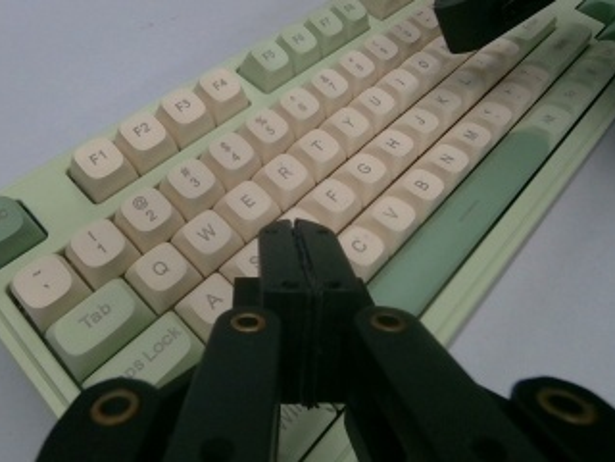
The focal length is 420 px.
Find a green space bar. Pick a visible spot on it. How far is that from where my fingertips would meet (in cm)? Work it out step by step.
Where the fingertips would meet: at (283, 259), depth ≈ 11.4 cm
Green space bar: at (419, 270), depth ≈ 13.5 cm
Ahead = object depth - fingertip depth = 13.5 - 11.4 = 2.1 cm
Right of the fingertips ≈ 4.6 cm
Down from the fingertips ≈ 0.5 cm
Total distance = √(ahead² + right² + down²) = √(2.1² + 4.6² + 0.5²) = 5.1 cm
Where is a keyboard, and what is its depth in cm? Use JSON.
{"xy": [362, 131], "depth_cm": 16.5}
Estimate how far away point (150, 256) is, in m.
0.130
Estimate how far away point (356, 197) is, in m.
0.148
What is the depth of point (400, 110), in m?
0.178
